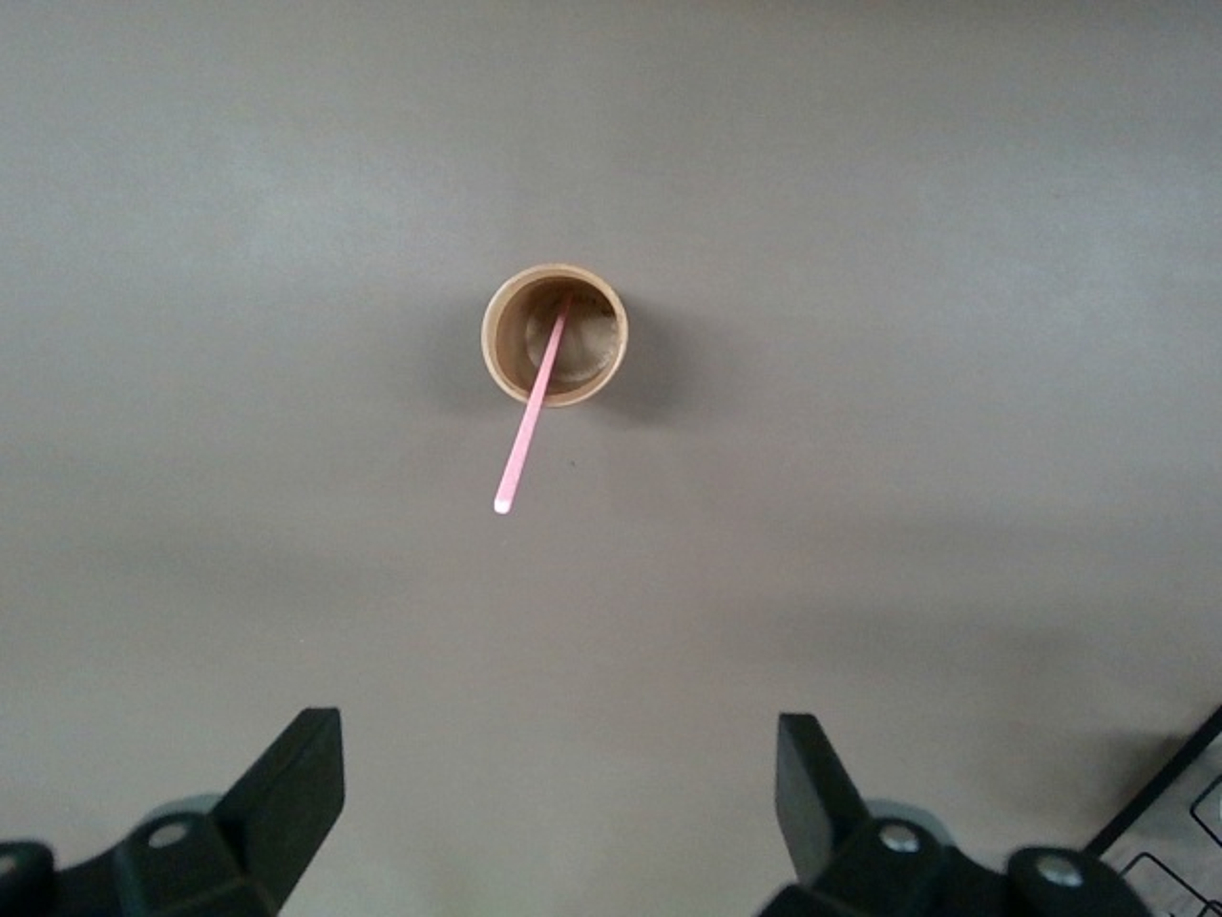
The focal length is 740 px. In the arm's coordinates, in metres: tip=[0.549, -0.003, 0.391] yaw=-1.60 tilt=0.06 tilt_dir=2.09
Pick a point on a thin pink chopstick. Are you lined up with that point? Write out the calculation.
Thin pink chopstick: pixel (503, 505)
Going straight down, the gripper lands at: (623, 463)
Offset right in the image ~ -0.051 m
Offset up in the image ~ 0.011 m (as if seen from straight overhead; perspective puts the point's pixel below the landing spot)
Image right, in the arm's axes = (cos(yaw), sin(yaw)) = (cos(-1.60), sin(-1.60)) = (-0.029, -1.000)
Image up, in the arm's axes = (-sin(yaw), cos(yaw)) = (1.000, -0.029)
Move = offset right * image right + offset up * image up = -0.051 * (-0.029, -1.000) + 0.011 * (1.000, -0.029) = (0.012, 0.051) m
New position = tip + move = (0.549, -0.003) + (0.012, 0.051) = (0.561, 0.048) m
Length of the move = sqrt(0.012**2 + 0.051**2) = 0.052 m
Lined up (within 0.02 m)? 0.052 >= 0.02, so no
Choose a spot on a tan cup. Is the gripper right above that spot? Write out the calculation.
Tan cup: pixel (587, 329)
Going straight down, the gripper lands at: (623, 463)
Offset right in the image ~ -0.025 m
Offset up in the image ~ 0.099 m
Image right, in the arm's axes = (cos(yaw), sin(yaw)) = (cos(-1.60), sin(-1.60)) = (-0.029, -1.000)
Image up, in the arm's axes = (-sin(yaw), cos(yaw)) = (1.000, -0.029)
Move = offset right * image right + offset up * image up = -0.025 * (-0.029, -1.000) + 0.099 * (1.000, -0.029) = (0.100, 0.022) m
New position = tip + move = (0.549, -0.003) + (0.100, 0.022) = (0.649, 0.019) m
Length of the move = sqrt(0.100**2 + 0.022**2) = 0.102 m
Lined up (within 0.02 m)? 0.102 >= 0.02, so no
